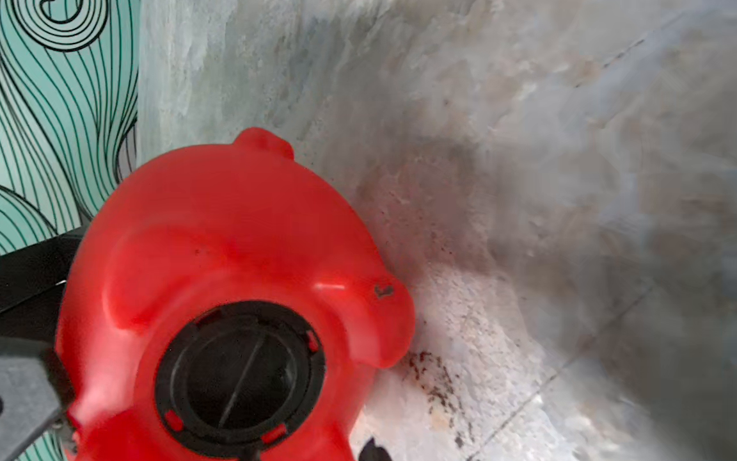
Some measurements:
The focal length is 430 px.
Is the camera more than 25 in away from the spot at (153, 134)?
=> no
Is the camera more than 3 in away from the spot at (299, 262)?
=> yes
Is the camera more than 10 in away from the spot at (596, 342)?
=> no
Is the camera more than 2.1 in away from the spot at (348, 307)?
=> yes
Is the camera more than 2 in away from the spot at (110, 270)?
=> yes
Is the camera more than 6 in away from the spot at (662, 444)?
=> no
